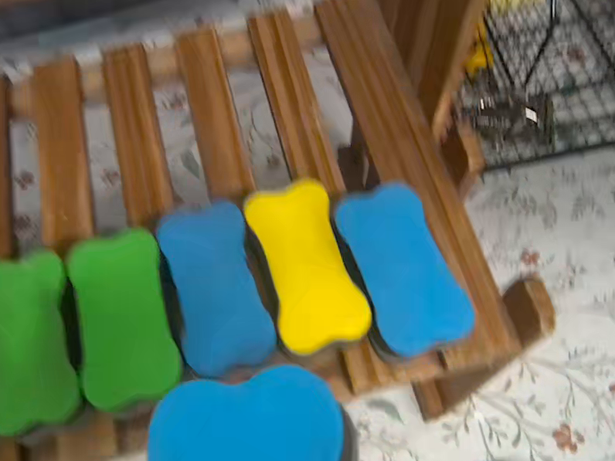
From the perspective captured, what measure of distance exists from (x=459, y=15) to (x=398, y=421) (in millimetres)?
233

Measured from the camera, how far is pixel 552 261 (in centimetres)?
41.0

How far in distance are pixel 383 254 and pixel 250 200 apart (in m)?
0.061

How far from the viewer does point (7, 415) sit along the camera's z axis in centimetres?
18.1

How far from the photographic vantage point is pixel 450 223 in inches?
9.88

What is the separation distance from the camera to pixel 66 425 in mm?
191

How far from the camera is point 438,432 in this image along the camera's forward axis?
34.5cm

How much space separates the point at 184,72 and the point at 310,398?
0.227 meters

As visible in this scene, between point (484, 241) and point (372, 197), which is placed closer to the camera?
point (372, 197)

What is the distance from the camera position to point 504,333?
0.230 metres

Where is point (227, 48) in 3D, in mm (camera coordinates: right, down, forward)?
(-45, -92, 299)

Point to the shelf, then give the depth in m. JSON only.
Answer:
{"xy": [137, 108], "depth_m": 0.273}

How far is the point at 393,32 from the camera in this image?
299mm

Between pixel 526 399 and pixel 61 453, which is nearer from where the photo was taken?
pixel 61 453

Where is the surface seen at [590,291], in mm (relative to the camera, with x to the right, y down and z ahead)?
(205, 45, 399)

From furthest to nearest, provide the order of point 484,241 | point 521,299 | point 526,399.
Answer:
1. point 484,241
2. point 526,399
3. point 521,299

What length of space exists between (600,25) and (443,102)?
34.2 cm

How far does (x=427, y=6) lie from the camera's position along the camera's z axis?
0.258 meters
